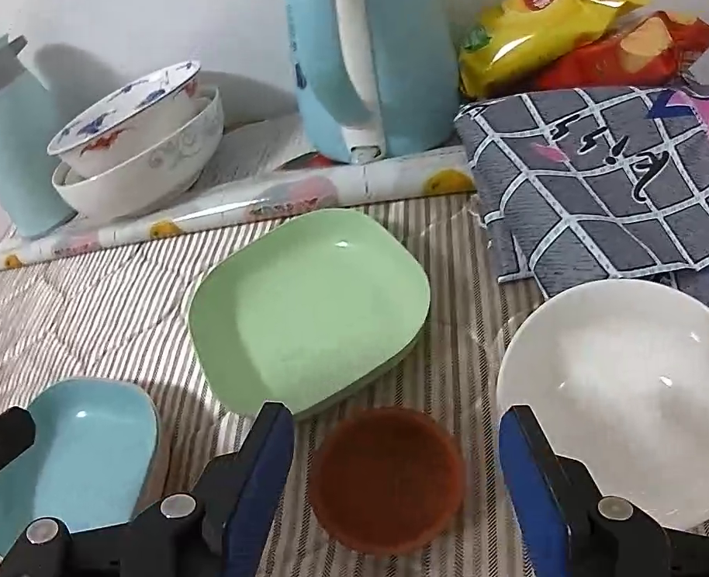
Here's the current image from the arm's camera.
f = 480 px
- pixel (34, 488) depth estimate: 26 cm
- pixel (145, 429) depth estimate: 26 cm
- pixel (68, 475) depth estimate: 27 cm
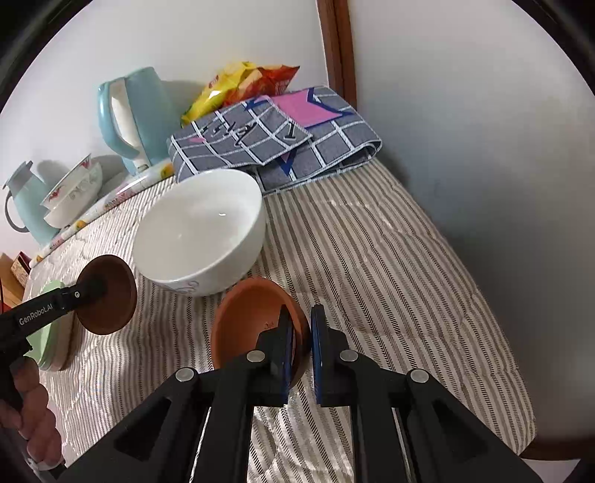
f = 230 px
- pixel (293, 200) depth estimate: 24 cm
- pixel (399, 254) depth estimate: 19 cm
- pixel (347, 92) depth estimate: 44 cm
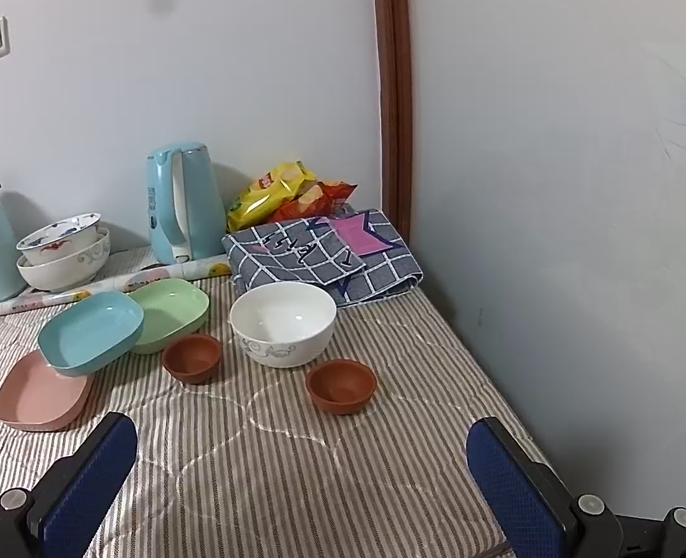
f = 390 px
- pixel (358, 100) depth estimate: 75 cm
- pixel (151, 368) depth estimate: 43 cm
- pixel (464, 472) depth estimate: 32 cm
